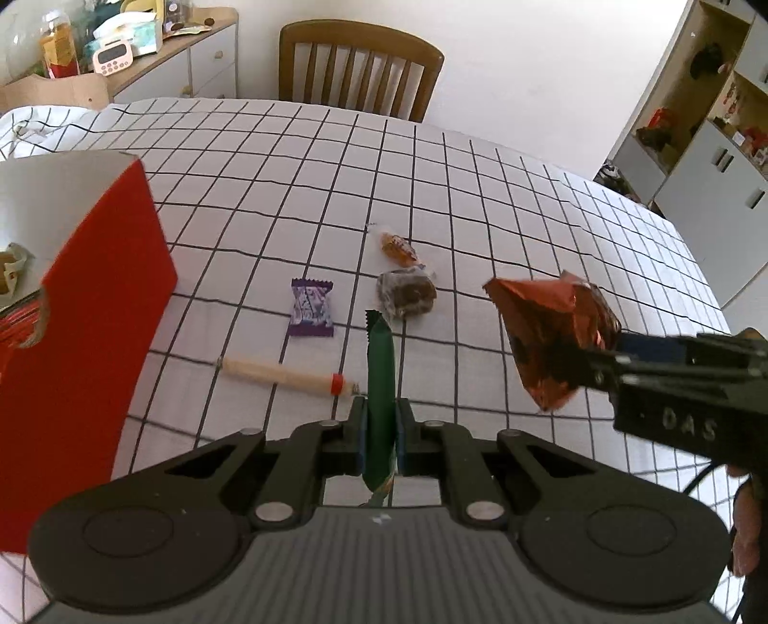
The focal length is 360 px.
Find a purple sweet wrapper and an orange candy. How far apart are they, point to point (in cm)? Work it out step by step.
Purple sweet wrapper: pixel (312, 307), depth: about 23.5 cm
Orange candy: pixel (396, 247), depth: about 27.4 cm
Offset in the image plane: about 7.4 cm
Depth offset = 27.4 - 23.5 = 3.9 cm
Distance = sqrt(offset in the image plane^2 + depth offset^2) = sqrt(7.4^2 + 3.9^2) = 8.4 cm
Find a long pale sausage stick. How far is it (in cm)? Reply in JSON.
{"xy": [283, 375], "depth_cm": 21.0}
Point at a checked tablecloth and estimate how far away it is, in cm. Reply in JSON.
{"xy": [528, 202], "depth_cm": 37.5}
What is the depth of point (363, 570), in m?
0.045
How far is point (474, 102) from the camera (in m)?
0.923
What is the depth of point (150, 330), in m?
0.204
